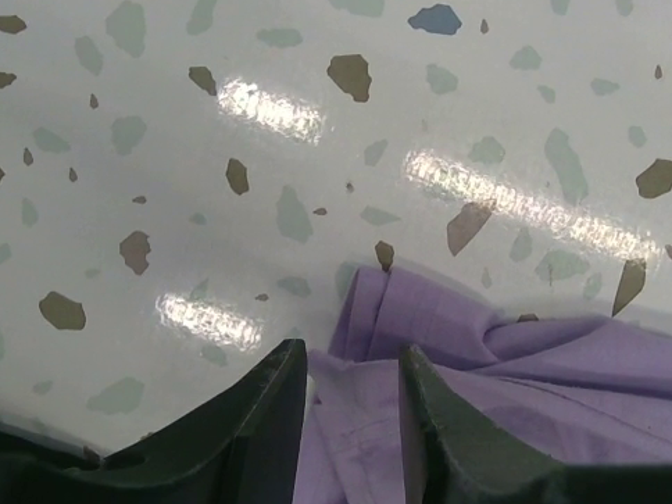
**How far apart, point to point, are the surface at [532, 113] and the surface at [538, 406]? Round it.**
12 cm

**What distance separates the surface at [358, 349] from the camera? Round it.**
22 cm

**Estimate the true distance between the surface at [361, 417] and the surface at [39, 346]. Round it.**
13 cm

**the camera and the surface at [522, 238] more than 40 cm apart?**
no

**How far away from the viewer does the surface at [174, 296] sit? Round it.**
22 cm

